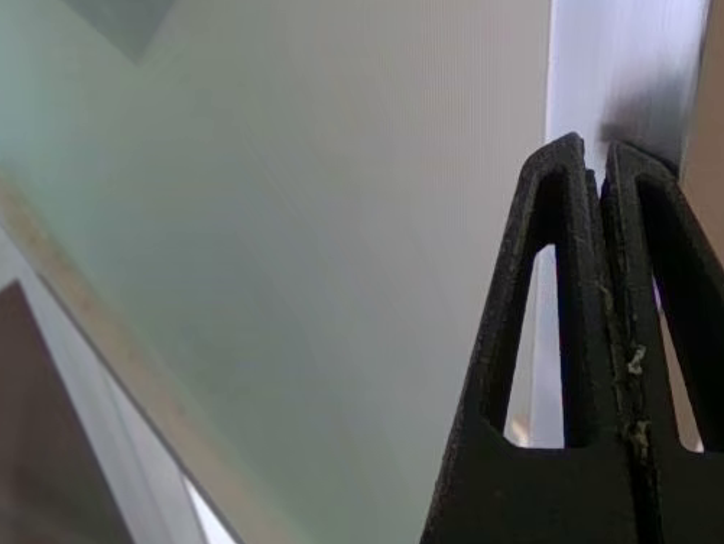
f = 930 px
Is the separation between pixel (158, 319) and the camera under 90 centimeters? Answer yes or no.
Yes.
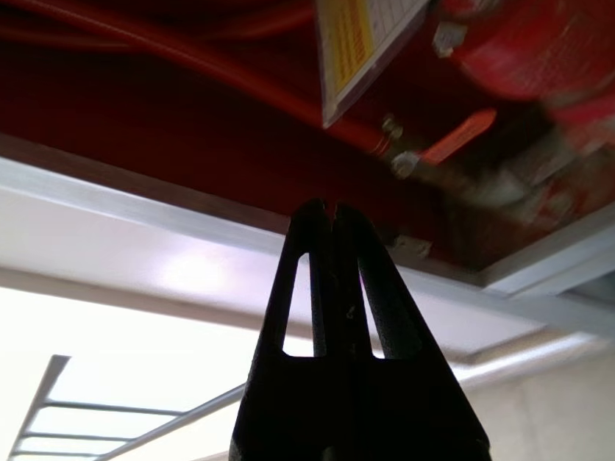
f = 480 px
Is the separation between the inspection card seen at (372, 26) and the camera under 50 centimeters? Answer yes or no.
Yes.
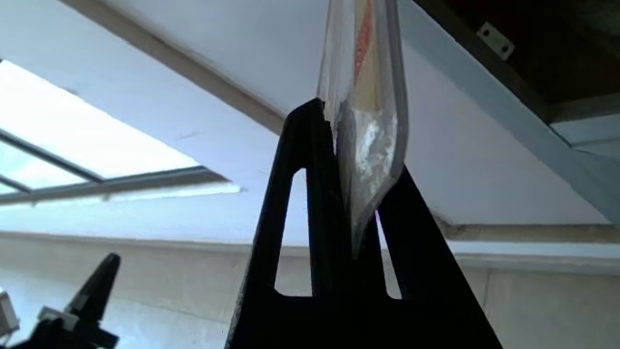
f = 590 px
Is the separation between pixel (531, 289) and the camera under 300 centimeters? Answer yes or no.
Yes.
